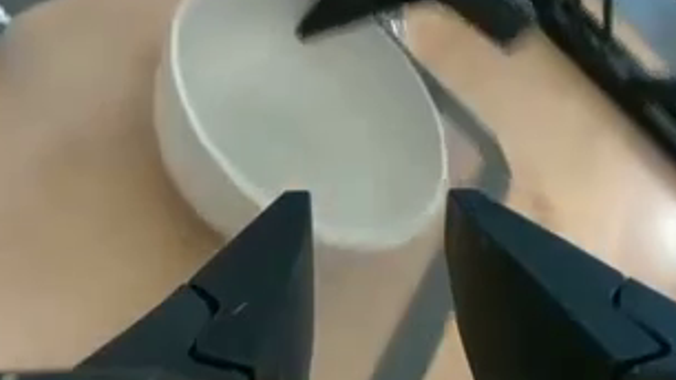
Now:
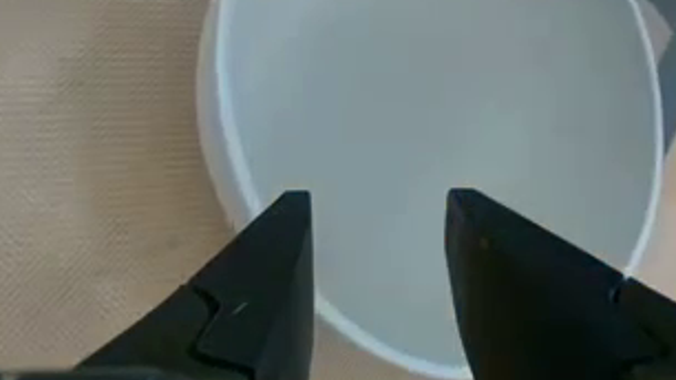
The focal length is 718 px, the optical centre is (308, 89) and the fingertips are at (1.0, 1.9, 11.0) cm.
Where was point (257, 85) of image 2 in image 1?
[213, 122]
